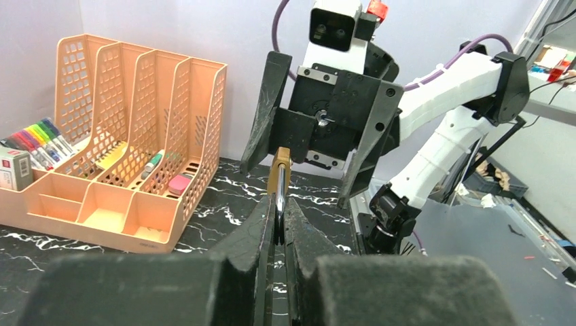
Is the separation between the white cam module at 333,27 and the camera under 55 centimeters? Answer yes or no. Yes.
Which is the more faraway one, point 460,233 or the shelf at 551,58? My answer is the shelf at 551,58.
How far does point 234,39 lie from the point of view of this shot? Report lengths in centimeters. 71.0 centimeters or so.
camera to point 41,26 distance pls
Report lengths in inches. Looks like 23.6 inches.
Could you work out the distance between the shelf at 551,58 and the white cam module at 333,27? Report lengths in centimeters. Looks like 349.3 centimeters.
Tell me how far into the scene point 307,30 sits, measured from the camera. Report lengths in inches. Around 27.4 inches.
